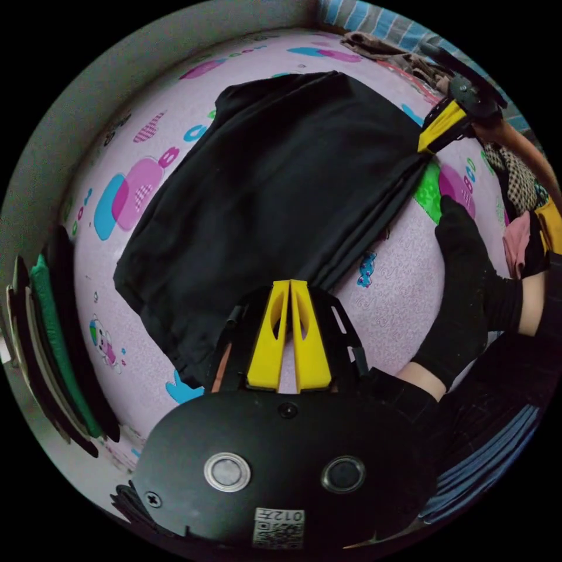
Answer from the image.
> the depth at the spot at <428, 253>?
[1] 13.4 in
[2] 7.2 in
[2] 7.2 in
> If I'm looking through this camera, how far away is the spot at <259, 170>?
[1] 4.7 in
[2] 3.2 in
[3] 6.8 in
[3] 6.8 in
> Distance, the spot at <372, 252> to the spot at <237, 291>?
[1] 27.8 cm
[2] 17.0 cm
[2] 17.0 cm
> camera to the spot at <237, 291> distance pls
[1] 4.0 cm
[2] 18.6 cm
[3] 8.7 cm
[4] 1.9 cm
[2] 18.6 cm
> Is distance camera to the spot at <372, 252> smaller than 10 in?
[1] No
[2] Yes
[2] Yes
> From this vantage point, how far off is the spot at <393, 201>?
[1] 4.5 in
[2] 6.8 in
[2] 6.8 in
